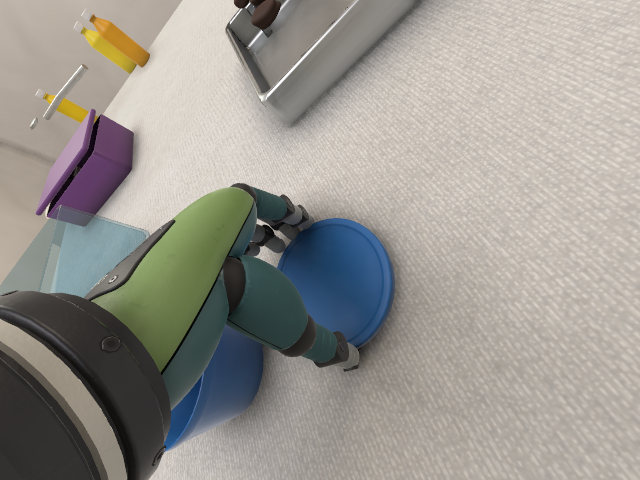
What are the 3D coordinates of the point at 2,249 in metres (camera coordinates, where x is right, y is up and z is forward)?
(-1.681, -0.050, 1.347)

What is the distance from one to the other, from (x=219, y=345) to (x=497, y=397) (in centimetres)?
17.0

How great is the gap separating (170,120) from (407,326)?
0.598 metres

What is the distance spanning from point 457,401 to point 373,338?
0.056 m

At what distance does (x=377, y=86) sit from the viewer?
0.789 feet

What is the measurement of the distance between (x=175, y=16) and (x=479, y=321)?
3.680 feet

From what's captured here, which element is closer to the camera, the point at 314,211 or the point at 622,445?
the point at 622,445

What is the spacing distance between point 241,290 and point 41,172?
2549 mm

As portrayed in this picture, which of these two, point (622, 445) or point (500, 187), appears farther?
point (500, 187)

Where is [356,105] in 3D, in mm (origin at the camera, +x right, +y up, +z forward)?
(36, 131, 248)

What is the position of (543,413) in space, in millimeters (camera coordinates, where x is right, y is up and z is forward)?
(105, -82, 120)

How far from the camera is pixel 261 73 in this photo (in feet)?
1.168

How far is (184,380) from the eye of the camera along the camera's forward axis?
71 millimetres

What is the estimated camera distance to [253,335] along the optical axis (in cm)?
10.4

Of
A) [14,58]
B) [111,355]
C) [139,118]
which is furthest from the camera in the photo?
[14,58]

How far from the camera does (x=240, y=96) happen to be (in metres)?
0.388

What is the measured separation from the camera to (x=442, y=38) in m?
0.217

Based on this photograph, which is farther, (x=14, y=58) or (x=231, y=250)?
(x=14, y=58)

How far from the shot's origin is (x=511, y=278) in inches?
5.59

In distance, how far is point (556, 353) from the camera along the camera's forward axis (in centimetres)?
12.4

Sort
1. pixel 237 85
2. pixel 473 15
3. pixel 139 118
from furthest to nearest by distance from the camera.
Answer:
pixel 139 118 → pixel 237 85 → pixel 473 15

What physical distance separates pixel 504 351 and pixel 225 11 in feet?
2.458

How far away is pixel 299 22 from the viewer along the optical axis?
1.141 ft
